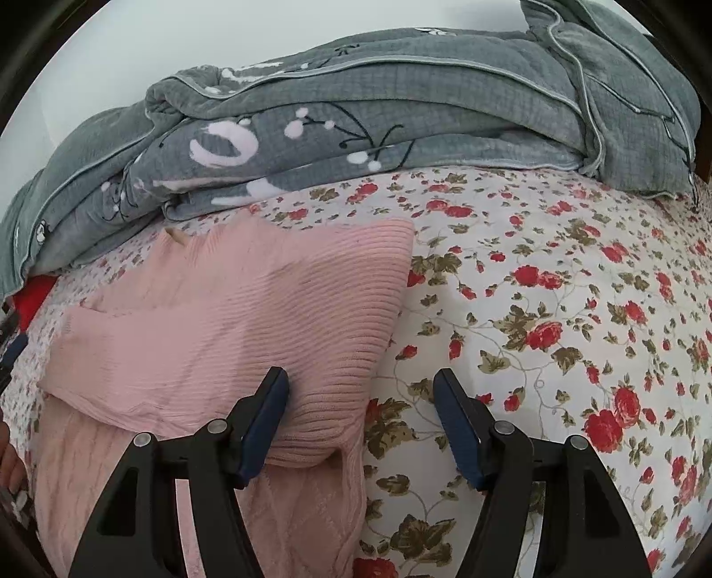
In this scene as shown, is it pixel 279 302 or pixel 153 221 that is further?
pixel 153 221

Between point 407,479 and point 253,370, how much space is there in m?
0.084

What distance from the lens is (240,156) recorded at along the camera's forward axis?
0.863 feet

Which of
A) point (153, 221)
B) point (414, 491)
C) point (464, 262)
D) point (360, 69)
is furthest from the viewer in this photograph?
point (153, 221)

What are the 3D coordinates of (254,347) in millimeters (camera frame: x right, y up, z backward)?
(-54, -22, -130)

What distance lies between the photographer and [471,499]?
2.97 inches

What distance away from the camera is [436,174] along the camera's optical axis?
0.255m

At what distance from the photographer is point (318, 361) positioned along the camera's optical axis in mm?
115

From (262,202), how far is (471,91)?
264mm

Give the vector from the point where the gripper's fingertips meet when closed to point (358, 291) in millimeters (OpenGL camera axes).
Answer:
(-2, 42, -2)

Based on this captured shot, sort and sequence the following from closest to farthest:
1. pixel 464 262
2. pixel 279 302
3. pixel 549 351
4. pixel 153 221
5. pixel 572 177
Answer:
pixel 549 351
pixel 279 302
pixel 464 262
pixel 572 177
pixel 153 221

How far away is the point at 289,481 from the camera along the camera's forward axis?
89 mm

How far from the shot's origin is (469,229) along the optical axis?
0.625ft

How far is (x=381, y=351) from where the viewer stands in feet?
0.384

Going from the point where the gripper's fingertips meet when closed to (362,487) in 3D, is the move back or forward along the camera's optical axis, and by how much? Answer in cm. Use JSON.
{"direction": "back", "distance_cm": 4.5}

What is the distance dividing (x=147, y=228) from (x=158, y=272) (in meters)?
0.243

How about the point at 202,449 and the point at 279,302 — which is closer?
the point at 202,449

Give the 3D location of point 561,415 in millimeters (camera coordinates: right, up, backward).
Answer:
(85, -48, -87)

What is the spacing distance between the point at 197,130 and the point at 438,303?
1.146 ft

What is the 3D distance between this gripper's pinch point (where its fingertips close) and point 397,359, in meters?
0.019

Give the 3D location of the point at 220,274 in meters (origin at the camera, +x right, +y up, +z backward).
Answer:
(-0.111, 0.023, -0.197)

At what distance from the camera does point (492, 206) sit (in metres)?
0.209

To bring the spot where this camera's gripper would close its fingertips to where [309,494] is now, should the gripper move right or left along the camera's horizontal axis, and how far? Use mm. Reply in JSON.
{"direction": "left", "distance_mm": 21}

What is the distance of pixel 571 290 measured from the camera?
132 mm

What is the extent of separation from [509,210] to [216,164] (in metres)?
0.318

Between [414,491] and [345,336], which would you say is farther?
[345,336]

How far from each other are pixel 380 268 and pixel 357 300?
0.072 ft
